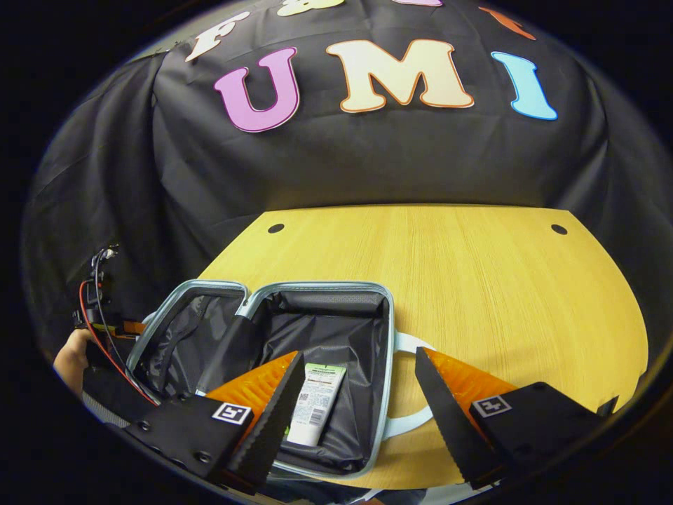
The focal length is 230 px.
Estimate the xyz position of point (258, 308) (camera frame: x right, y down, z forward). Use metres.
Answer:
(-0.130, 0.103, 0.342)

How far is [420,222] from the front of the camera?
0.555 metres

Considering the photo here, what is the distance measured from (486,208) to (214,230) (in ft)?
3.228

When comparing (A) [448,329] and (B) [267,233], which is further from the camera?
(B) [267,233]

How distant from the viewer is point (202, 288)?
402 millimetres

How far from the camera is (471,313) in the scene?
0.998ft

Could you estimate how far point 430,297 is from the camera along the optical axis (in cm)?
35.5

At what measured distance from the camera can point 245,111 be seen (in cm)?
50.2

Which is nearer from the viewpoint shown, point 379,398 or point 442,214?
point 379,398

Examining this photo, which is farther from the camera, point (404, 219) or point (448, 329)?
point (404, 219)

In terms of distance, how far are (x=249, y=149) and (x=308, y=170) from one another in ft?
0.696

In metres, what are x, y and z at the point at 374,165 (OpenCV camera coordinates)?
(0.100, -0.276, 0.579)

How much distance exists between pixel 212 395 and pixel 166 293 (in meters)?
0.840

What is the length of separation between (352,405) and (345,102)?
28.14 inches

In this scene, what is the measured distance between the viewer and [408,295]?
0.371m

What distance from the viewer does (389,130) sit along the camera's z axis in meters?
0.498

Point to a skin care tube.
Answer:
(316,405)

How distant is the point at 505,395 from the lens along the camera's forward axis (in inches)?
2.15

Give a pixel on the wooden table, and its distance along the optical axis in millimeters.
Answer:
(504, 281), 335 millimeters

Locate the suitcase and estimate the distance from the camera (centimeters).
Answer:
[300, 330], 34.4 centimeters
